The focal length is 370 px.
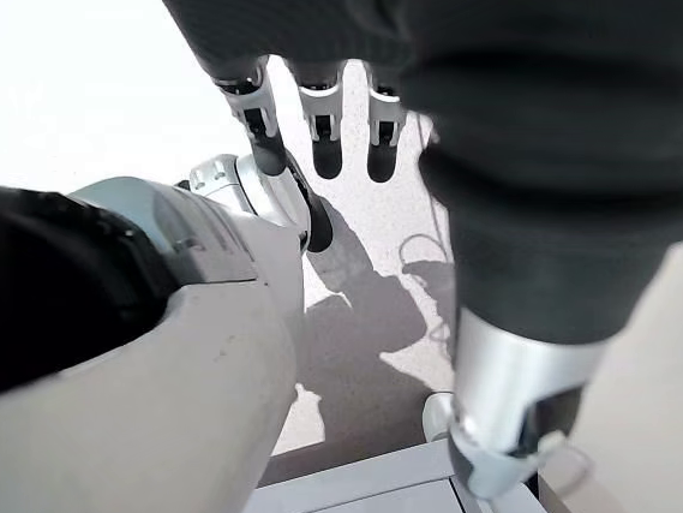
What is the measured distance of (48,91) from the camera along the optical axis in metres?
0.618

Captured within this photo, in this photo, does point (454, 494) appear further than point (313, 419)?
No

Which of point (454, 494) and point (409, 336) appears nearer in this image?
point (454, 494)

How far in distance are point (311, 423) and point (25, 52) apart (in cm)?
80.5

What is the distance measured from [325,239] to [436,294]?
25.3 cm

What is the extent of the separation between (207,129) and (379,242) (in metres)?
0.361

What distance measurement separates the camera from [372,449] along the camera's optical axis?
75.9 cm

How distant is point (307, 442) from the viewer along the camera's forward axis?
0.759 m

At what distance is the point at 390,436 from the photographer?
0.758 m

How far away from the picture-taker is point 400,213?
719mm

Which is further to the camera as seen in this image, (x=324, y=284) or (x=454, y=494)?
(x=324, y=284)

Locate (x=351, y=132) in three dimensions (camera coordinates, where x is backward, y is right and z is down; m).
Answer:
(-0.695, 0.017, -0.226)

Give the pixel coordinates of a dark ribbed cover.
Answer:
(546,143)

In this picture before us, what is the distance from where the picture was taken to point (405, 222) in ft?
2.367

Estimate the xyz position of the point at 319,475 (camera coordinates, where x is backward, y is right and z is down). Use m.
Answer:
(-0.646, -0.039, 0.395)

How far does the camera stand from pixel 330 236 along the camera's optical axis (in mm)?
699

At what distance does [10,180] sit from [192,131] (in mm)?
308

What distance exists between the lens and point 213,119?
637mm
